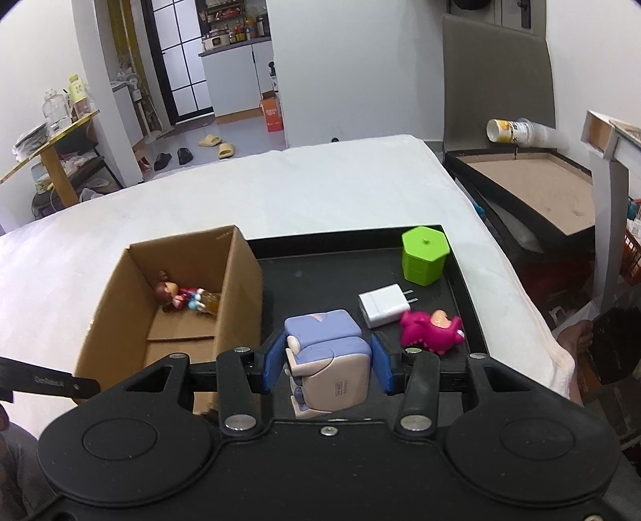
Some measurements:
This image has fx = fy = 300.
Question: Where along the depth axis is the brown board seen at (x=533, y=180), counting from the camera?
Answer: Around 0.530 metres

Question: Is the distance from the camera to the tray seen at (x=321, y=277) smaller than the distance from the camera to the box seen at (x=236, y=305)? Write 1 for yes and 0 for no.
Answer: 0

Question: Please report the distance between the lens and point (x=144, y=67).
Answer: Around 2.167 metres

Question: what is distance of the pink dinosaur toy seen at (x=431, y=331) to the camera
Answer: Around 0.263 metres

